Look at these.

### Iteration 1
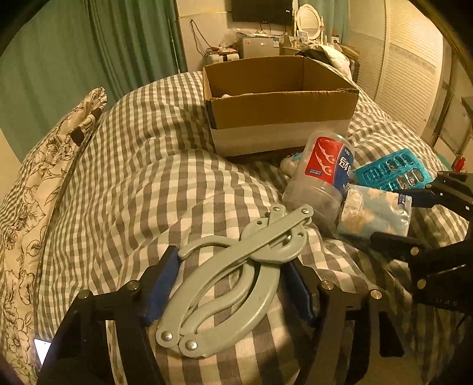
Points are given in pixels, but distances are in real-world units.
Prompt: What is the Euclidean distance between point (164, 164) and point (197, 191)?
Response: 7.2 cm

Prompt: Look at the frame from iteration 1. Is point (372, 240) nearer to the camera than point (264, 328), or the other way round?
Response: Point (264, 328)

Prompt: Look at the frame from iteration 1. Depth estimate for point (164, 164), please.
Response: 20.9 cm


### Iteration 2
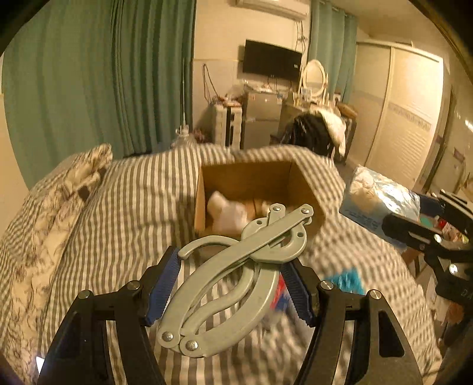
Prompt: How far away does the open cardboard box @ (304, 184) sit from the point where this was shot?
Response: 35.9 cm

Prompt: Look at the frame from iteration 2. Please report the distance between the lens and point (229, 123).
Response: 170.6 cm

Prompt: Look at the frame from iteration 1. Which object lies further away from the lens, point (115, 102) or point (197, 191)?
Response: Point (115, 102)


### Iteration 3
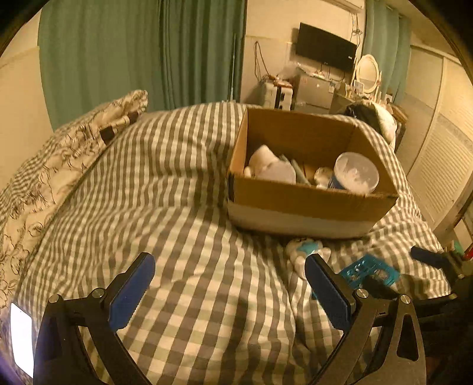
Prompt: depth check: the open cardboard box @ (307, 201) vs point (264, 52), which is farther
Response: Point (264, 52)

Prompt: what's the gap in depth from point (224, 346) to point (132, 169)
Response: 20.6 cm

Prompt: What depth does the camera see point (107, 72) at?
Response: 77.7 cm

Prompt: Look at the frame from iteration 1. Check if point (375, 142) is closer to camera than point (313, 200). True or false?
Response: False

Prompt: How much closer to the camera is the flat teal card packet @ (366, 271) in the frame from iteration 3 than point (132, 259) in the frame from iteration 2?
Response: 14.6 cm

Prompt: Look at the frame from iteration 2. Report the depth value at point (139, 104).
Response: 173.8 cm

